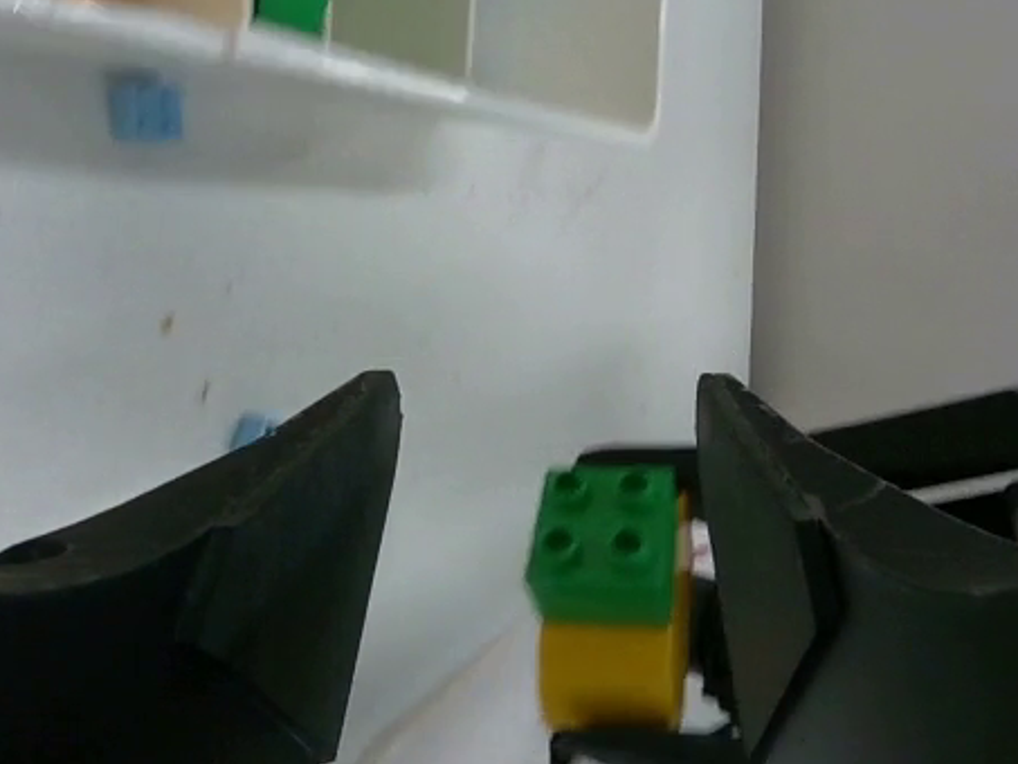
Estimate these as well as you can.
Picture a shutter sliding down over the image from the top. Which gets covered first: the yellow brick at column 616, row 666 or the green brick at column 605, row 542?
The green brick.

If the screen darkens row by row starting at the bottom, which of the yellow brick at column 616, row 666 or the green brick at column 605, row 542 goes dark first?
The yellow brick.

